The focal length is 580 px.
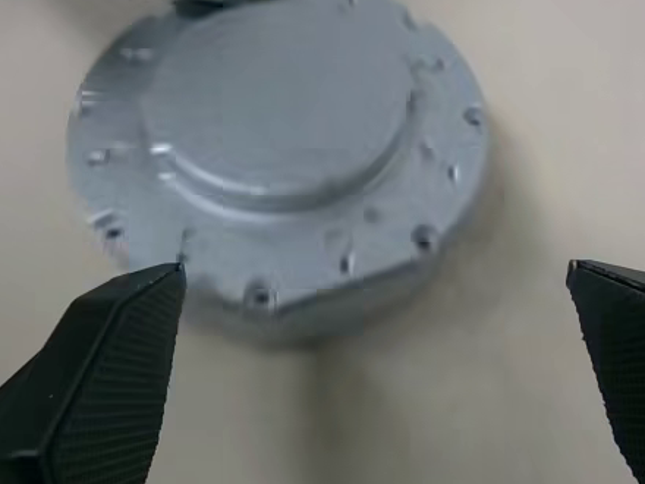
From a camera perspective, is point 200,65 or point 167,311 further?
point 200,65

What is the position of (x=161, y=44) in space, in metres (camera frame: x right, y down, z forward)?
(-0.039, -0.048, 0.138)

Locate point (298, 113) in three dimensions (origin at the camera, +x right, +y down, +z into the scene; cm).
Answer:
(-0.5, -2.8, 12.5)

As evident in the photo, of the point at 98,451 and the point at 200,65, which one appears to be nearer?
the point at 98,451

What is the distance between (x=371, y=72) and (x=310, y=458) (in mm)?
87

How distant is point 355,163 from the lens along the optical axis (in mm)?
120

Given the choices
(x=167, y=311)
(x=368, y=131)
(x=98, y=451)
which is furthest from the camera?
(x=368, y=131)

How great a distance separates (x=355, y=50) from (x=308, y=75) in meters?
0.01

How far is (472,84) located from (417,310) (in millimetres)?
56

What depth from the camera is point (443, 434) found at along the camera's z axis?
0.422 feet

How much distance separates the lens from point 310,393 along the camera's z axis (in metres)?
0.14

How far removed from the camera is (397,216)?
121 millimetres

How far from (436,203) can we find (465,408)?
0.05 metres

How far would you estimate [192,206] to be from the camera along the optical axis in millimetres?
120

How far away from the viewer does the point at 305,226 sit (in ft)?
0.39

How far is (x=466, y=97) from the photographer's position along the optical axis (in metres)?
0.14

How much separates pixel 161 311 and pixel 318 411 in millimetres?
59

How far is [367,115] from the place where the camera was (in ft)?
0.41

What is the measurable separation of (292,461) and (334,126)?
2.87 inches

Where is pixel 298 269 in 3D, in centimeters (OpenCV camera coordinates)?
(-0.5, 0.5, 11.5)

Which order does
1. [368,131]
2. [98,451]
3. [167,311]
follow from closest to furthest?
[98,451], [167,311], [368,131]

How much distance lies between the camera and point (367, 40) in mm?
136

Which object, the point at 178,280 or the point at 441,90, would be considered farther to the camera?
the point at 441,90
